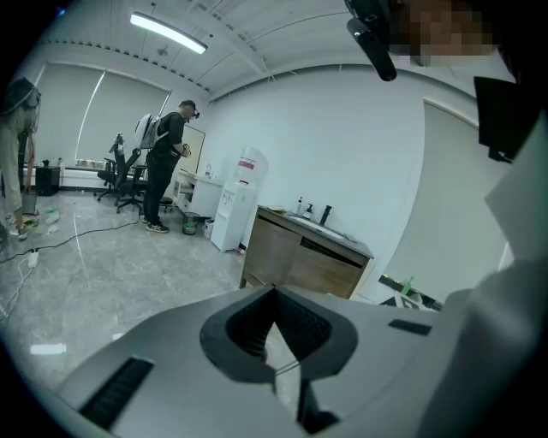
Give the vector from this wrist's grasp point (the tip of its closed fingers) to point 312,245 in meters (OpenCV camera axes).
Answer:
(0.239, 0.099, 0.643)

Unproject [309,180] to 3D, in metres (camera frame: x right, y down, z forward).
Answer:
(0.373, -0.402, 1.231)

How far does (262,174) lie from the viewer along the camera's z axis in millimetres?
1559

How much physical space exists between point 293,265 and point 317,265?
14.7 centimetres

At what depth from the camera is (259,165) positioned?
4.931 feet

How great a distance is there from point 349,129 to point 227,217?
1.611 metres

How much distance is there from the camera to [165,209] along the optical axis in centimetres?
215.3

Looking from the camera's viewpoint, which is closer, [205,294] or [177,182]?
[205,294]

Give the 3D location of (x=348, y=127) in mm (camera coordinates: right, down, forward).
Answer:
(745, -900, 987)

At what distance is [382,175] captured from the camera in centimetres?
86.2

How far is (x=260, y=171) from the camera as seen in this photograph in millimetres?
1539

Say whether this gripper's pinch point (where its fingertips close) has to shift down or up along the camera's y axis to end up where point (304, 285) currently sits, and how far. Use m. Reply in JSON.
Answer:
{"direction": "down", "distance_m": 0.348}

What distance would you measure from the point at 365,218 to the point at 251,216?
126.4 centimetres

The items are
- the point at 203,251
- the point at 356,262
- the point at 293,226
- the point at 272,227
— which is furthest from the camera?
the point at 203,251

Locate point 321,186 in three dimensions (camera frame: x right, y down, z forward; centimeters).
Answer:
(47.1, -31.8, 116.7)

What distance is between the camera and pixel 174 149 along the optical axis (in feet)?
3.802

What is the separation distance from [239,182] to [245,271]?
100.4 cm

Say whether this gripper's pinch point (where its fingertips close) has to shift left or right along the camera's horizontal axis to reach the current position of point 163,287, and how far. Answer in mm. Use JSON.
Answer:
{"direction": "left", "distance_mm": 838}

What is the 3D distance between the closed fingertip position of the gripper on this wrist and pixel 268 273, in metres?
0.876

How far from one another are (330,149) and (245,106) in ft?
6.030

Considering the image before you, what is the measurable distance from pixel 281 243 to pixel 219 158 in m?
2.101

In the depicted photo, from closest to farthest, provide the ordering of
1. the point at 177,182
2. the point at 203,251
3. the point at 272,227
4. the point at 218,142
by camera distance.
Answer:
the point at 272,227 < the point at 203,251 < the point at 177,182 < the point at 218,142

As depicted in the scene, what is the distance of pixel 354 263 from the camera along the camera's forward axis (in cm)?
61.4

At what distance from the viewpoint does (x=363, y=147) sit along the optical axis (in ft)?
3.059

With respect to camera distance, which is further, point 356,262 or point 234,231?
point 234,231

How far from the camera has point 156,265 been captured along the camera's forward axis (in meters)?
0.894
